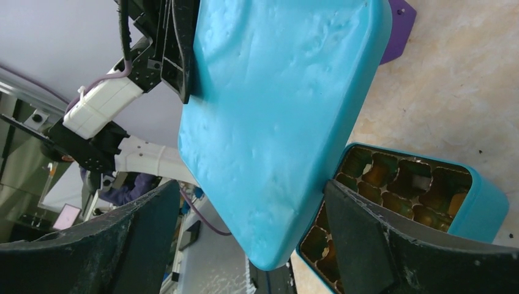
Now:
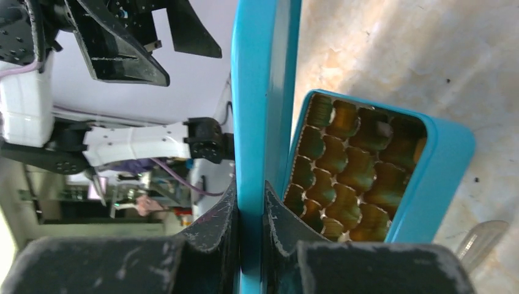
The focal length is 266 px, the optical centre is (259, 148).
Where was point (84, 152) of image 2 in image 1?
[116, 156]
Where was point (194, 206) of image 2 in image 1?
[178, 253]
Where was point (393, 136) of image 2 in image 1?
[432, 186]
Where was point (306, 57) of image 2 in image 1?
hidden
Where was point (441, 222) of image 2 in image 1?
hidden
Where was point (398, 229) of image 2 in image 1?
hidden
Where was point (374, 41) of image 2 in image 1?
[410, 117]
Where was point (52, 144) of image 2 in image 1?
[93, 140]
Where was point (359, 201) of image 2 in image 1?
hidden
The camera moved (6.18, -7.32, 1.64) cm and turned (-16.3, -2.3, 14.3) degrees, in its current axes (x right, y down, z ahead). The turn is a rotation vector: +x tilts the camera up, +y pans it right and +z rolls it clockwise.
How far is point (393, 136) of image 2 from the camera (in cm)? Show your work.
In image 1: (432, 186)
Lens distortion: small
Corrected for the turn = (432, 186) rotated by (16.3, 2.3, -14.3) degrees = (446, 63)
Parallax in y = 63 − 136 = -73 px
Pixels from centre = 63 − 148 = -85 px
Depth = (focal length × move down − pixels from centre × move ahead) ÷ parallax = (266 × (-7.32) − (-85) × 1.64) ÷ (-73) = (-1947.12 − (-139.4)) ÷ (-73) = -1807.72 ÷ (-73) = 24.8 cm
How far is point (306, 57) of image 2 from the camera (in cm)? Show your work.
In image 1: hidden, so can't triangulate
Estimated depth ≈ 45.9 cm
